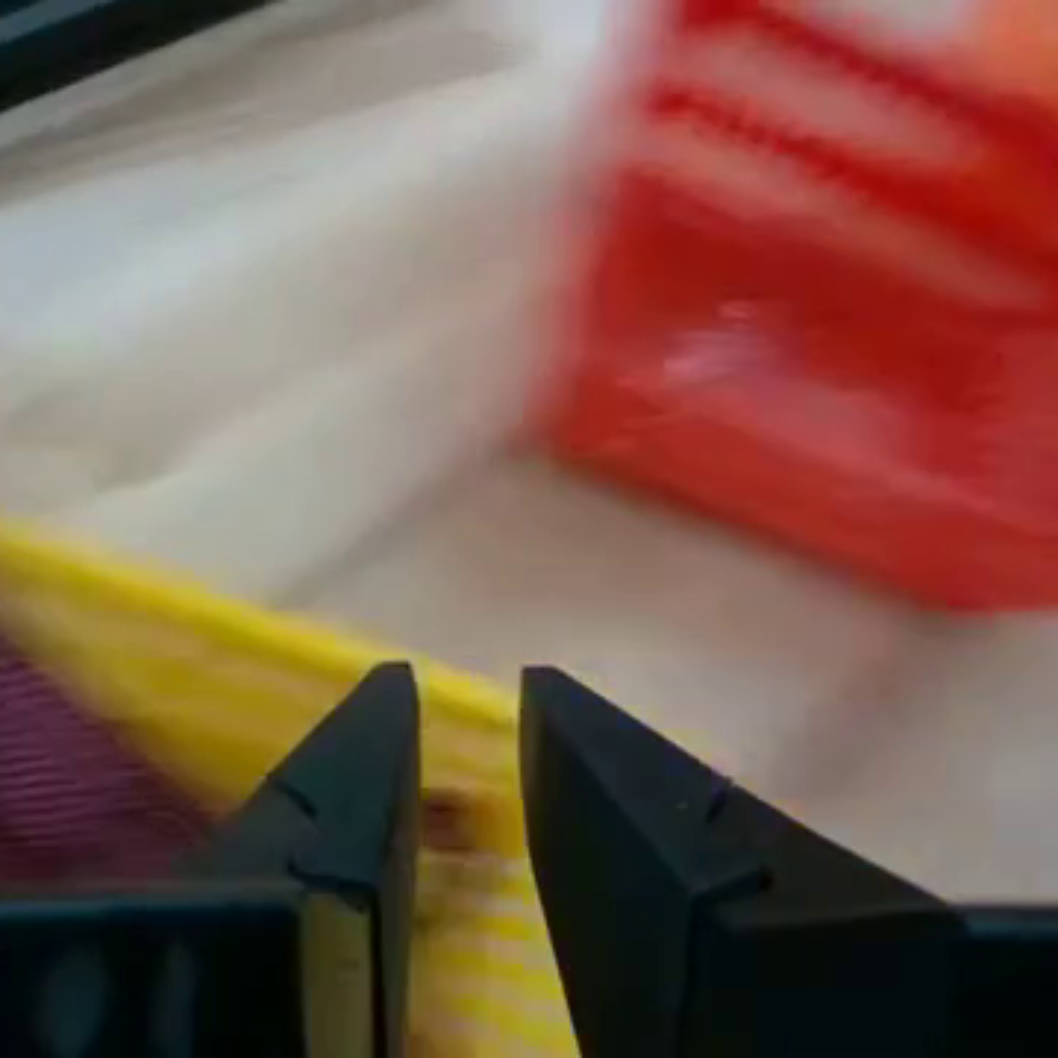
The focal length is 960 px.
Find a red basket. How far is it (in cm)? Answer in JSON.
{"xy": [906, 342], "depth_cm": 26.5}
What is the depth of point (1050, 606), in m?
0.217
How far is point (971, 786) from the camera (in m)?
0.229
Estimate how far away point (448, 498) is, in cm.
22.8
